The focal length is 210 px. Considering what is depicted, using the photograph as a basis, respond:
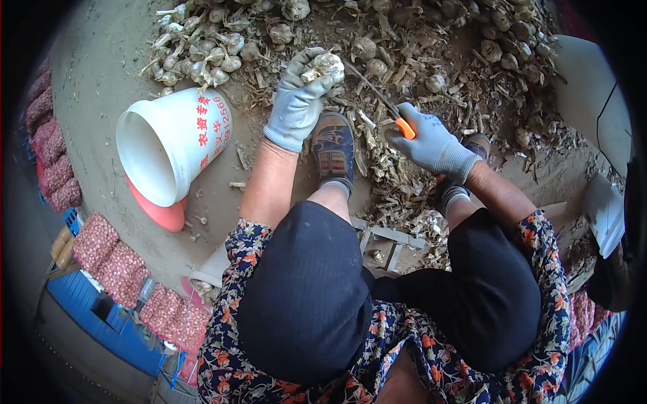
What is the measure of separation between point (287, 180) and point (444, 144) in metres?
0.232

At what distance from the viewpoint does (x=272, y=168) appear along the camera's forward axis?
0.289 metres

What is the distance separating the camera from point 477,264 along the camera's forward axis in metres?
0.187

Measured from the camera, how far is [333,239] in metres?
0.219

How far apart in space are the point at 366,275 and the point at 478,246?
0.250 metres

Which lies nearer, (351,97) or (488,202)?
(488,202)

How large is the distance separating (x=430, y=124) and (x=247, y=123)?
1.401 feet

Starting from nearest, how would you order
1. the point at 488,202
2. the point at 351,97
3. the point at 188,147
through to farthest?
the point at 488,202 → the point at 188,147 → the point at 351,97

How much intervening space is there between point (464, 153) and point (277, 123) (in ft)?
0.843

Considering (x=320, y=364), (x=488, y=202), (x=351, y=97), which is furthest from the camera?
(x=351, y=97)

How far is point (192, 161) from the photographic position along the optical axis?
35.4cm

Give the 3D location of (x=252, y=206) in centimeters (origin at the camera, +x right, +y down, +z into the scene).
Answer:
(-10.6, -0.5, 29.6)

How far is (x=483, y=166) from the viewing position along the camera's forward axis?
0.209 m

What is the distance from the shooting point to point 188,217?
79.1cm

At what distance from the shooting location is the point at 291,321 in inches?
5.46

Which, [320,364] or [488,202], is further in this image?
[488,202]

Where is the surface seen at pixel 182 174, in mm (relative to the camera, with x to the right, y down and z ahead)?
(-275, -67, 329)

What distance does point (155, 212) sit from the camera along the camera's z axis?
608 mm

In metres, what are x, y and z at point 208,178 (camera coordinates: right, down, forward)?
(-0.394, -0.103, 0.622)

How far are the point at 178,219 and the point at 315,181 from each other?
1.713 feet

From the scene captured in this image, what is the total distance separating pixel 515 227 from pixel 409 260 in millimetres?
535

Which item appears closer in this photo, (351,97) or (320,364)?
(320,364)

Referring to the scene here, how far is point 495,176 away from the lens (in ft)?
0.661
